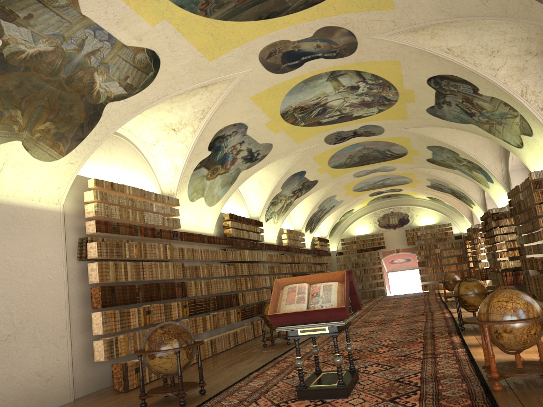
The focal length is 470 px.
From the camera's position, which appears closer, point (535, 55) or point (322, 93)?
point (535, 55)

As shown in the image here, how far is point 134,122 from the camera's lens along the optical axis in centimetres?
1282

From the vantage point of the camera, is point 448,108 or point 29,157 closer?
point 29,157

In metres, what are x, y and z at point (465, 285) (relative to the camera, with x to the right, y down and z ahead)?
(5.45, 2.03, 13.17)

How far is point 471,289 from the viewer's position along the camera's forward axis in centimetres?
1304

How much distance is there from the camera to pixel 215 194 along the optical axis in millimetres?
17067

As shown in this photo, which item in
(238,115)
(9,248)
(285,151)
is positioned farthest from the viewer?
(285,151)

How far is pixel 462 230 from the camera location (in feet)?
117

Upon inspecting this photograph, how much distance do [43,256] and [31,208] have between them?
102 centimetres

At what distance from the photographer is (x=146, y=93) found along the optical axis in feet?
35.5

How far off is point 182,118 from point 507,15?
8269 millimetres

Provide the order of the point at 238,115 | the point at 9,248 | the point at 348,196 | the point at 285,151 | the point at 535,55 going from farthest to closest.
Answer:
1. the point at 348,196
2. the point at 285,151
3. the point at 238,115
4. the point at 535,55
5. the point at 9,248

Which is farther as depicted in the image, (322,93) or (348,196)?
(348,196)

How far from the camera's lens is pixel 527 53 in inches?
430

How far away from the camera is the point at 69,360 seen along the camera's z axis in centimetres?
987

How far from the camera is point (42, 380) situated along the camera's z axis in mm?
9146

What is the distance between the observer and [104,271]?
34.7ft

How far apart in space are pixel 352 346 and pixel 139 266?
19.7 feet

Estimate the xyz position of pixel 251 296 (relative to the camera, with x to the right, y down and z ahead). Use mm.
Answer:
(-803, 3380, 18997)

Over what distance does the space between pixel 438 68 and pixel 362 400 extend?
8803mm

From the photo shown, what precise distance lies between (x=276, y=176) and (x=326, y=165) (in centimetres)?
318

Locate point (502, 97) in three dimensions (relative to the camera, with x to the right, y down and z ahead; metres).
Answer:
(5.97, -2.97, 12.12)

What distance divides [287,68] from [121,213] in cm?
569
